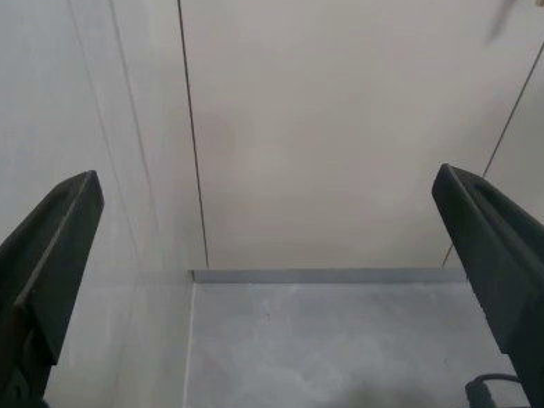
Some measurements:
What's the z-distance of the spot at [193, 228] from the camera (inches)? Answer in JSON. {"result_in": 26.5}
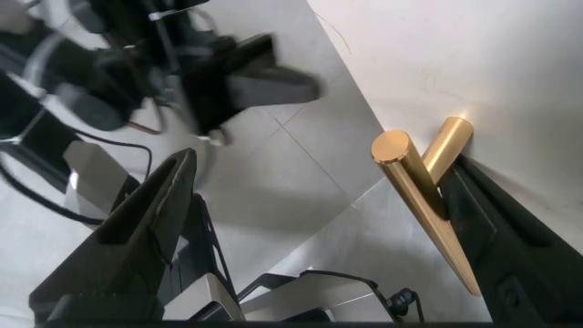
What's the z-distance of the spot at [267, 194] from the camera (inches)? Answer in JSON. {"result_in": 33.2}
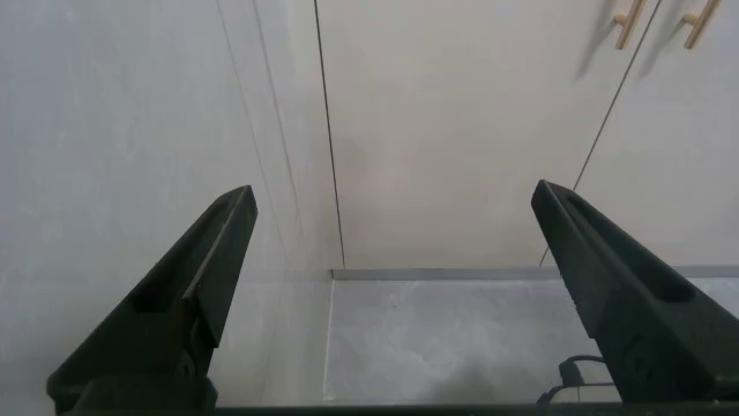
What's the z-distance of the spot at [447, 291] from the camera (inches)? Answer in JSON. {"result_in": 33.3}
